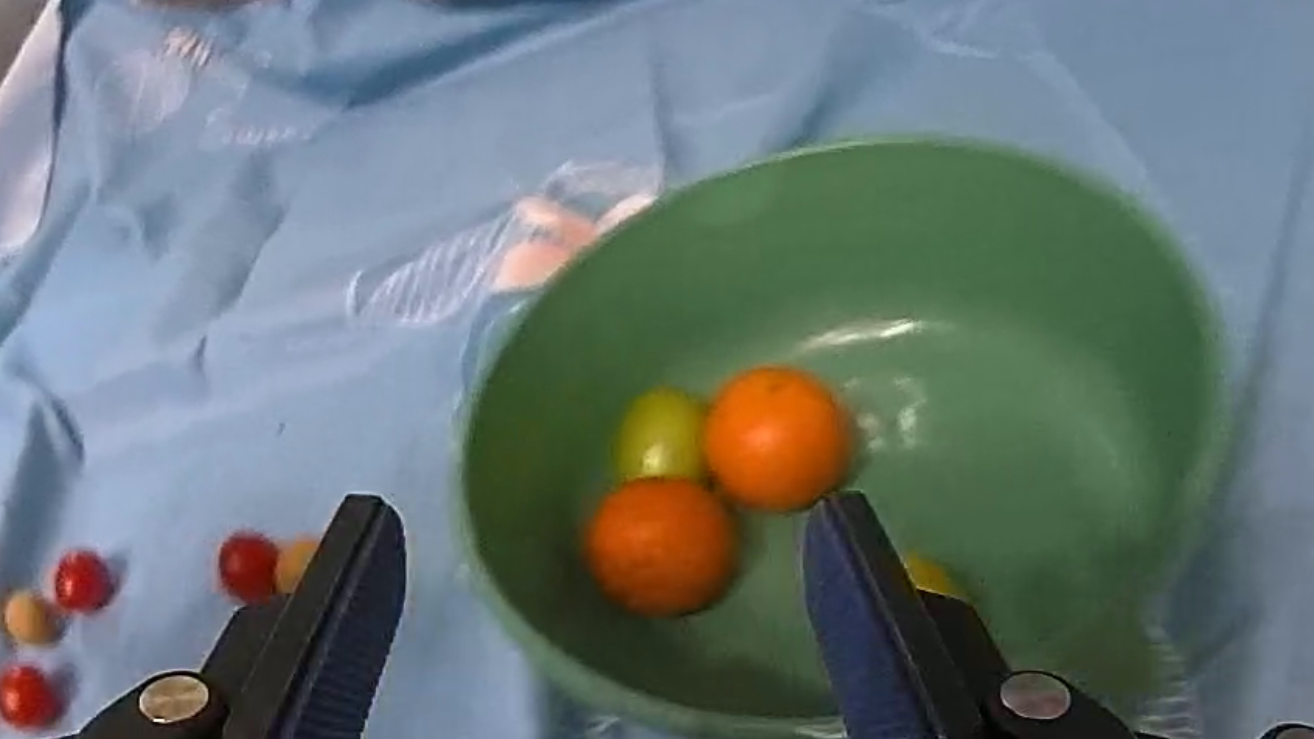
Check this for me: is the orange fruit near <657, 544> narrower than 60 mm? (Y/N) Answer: Y
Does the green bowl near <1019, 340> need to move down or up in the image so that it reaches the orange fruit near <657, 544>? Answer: down
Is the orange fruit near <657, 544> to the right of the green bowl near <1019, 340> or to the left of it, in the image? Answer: left
